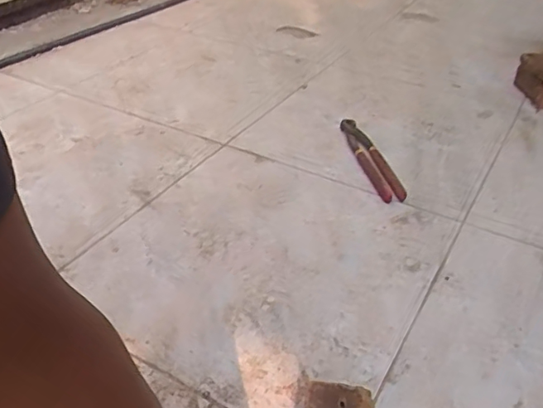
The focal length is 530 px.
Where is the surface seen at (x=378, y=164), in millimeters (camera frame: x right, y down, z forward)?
(167, -61, 827)

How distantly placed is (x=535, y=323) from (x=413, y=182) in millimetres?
290

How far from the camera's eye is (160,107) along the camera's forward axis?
3.330 feet

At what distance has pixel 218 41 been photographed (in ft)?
4.484

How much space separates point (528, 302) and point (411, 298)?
0.133 m

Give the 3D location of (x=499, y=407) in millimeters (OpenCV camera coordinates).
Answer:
(218, 194, 507)

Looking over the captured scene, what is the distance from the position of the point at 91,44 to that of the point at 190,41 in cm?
25.4

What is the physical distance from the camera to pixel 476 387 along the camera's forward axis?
52.4 cm

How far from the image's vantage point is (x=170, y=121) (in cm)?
96.4

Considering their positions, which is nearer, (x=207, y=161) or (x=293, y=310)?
(x=293, y=310)

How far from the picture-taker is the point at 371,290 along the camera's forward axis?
2.072 ft

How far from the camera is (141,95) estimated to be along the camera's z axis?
3.517ft

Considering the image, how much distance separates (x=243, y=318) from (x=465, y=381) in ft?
0.783

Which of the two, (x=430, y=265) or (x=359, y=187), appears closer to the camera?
(x=430, y=265)

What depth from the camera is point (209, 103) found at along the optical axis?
1.044m

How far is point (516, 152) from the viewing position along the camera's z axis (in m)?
0.883

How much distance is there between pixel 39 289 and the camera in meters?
0.202

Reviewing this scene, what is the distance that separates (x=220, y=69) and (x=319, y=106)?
0.304 meters

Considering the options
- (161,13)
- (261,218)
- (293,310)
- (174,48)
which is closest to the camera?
(293,310)

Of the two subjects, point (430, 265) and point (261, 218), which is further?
point (261, 218)

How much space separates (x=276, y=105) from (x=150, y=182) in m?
0.344

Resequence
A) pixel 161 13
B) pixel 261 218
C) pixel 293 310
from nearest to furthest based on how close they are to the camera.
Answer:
pixel 293 310, pixel 261 218, pixel 161 13

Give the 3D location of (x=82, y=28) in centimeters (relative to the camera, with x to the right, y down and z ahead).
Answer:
(-52.0, -48.1, 145.9)
